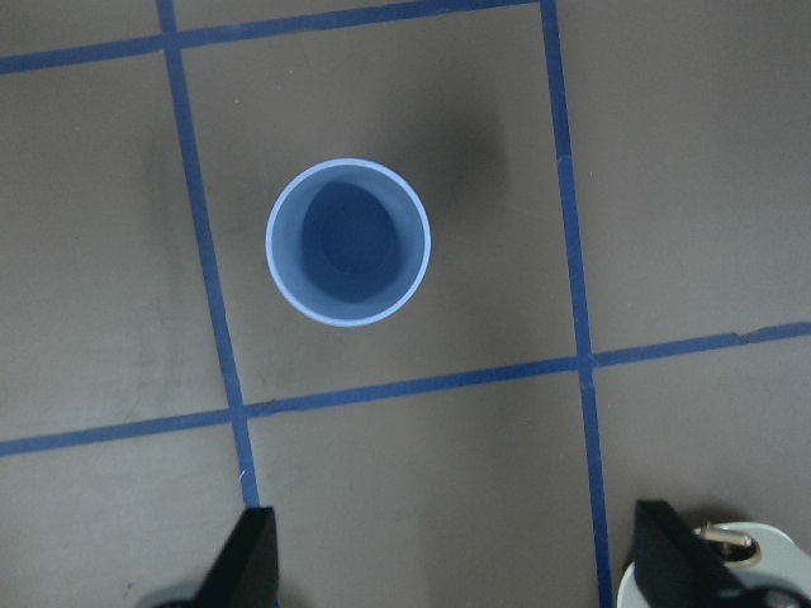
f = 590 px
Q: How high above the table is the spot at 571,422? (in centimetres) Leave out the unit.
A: 0.0
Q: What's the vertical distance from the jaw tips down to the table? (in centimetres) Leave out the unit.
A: 23.4
